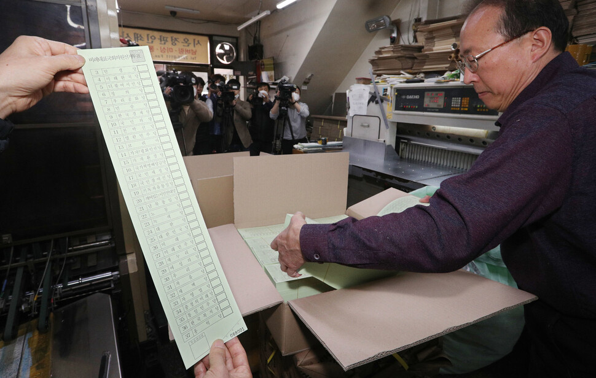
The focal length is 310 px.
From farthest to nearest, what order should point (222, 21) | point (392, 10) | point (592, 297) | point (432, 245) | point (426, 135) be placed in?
1. point (222, 21)
2. point (392, 10)
3. point (426, 135)
4. point (592, 297)
5. point (432, 245)

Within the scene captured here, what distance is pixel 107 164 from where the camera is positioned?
127 cm

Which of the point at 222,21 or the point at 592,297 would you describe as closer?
the point at 592,297

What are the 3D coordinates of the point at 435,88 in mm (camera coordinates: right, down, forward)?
(874, -643, 1980)

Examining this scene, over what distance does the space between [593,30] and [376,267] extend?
212cm

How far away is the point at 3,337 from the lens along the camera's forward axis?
3.46ft

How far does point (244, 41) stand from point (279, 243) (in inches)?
281

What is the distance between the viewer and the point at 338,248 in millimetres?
655

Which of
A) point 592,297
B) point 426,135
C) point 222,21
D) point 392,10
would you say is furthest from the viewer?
point 222,21

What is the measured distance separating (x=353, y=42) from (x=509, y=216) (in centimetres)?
471

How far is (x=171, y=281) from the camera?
1.91 feet

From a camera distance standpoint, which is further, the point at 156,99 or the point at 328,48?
the point at 328,48

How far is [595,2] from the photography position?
68.7 inches

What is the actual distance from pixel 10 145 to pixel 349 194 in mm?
1981

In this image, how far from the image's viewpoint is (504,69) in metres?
0.82

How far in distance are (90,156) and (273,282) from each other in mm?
975

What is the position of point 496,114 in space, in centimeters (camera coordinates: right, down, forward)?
(105, -39, 164)

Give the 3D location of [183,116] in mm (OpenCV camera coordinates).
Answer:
(-1073, -676, 2914)

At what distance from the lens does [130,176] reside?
0.58 metres

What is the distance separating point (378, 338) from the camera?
580 millimetres

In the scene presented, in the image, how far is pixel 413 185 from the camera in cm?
182

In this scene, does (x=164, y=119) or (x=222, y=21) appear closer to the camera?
(x=164, y=119)

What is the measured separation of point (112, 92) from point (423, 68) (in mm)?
2641
